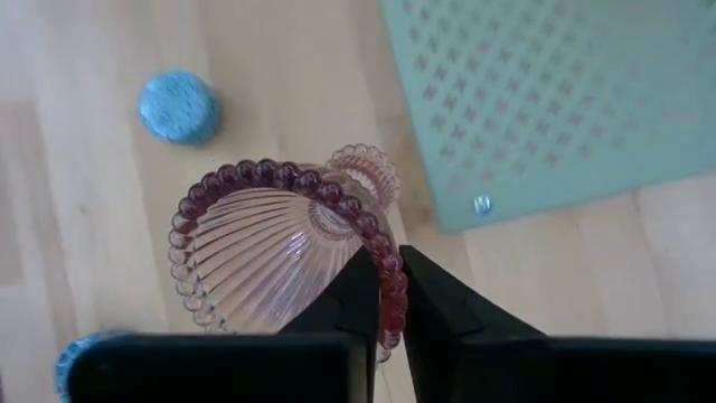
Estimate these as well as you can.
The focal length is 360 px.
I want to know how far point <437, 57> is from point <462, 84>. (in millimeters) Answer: 32 mm
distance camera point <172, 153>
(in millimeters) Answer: 336 mm
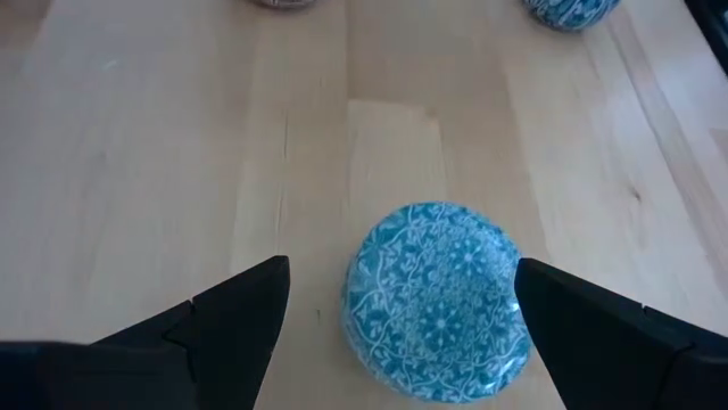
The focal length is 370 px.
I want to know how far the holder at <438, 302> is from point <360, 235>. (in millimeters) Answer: 56 mm
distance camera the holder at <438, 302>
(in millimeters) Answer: 120 mm
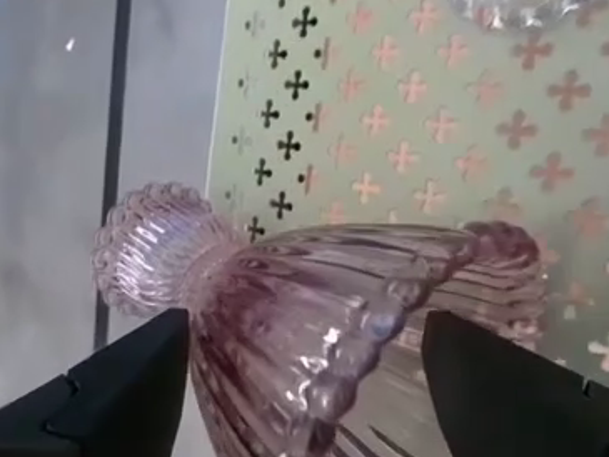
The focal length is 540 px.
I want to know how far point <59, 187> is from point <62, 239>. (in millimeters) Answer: 177 mm
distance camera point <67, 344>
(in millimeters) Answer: 1770 mm
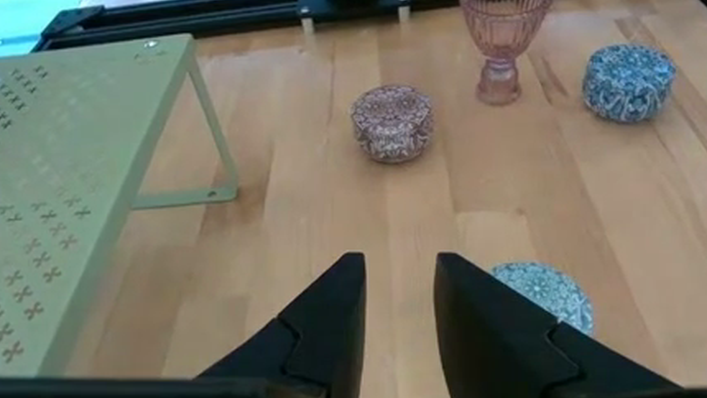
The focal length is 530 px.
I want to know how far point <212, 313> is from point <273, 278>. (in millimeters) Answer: 46 mm
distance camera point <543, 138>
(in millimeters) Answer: 432 mm
